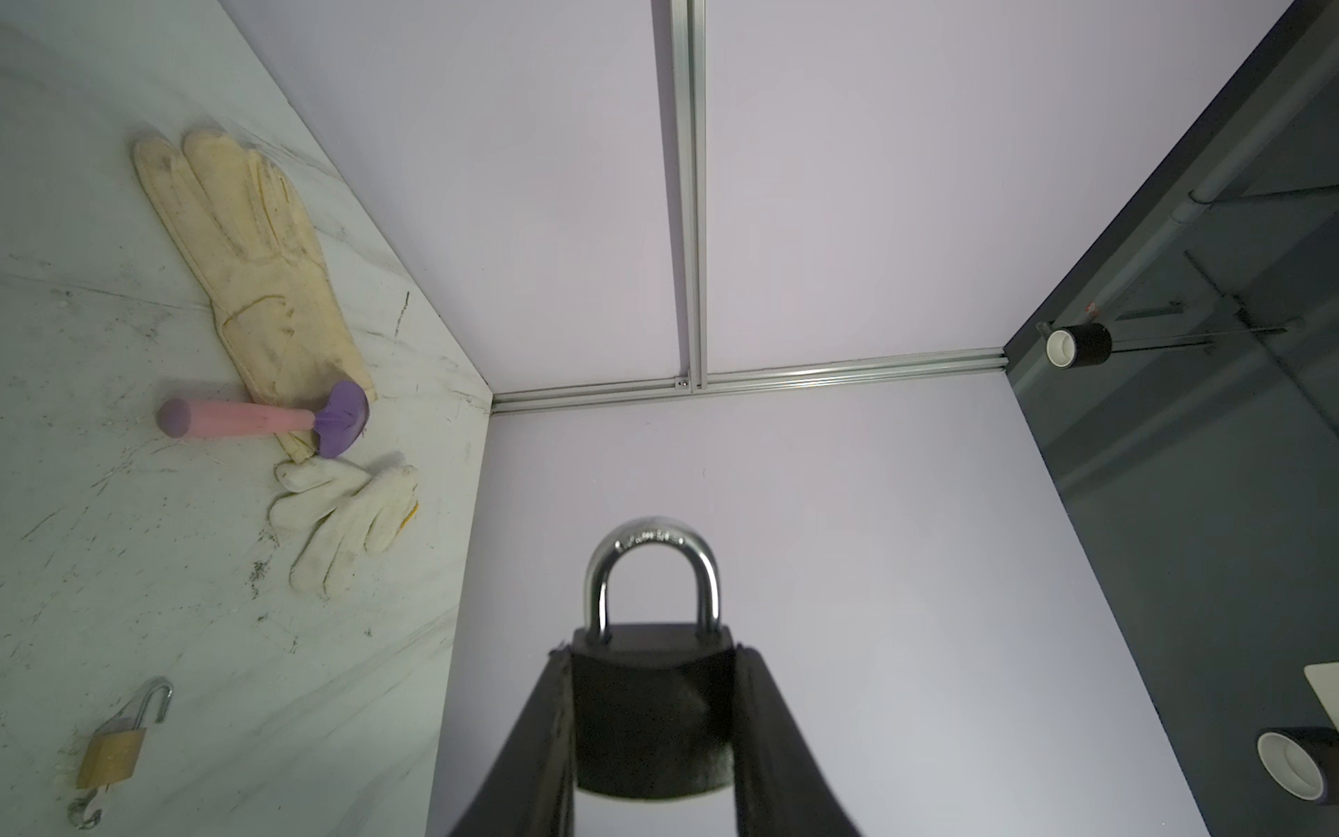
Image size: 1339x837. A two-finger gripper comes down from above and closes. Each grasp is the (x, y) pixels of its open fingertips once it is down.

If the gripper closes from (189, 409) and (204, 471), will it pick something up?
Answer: No

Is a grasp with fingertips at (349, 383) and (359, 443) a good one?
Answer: No

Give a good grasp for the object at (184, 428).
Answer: [[288, 395], [297, 446]]

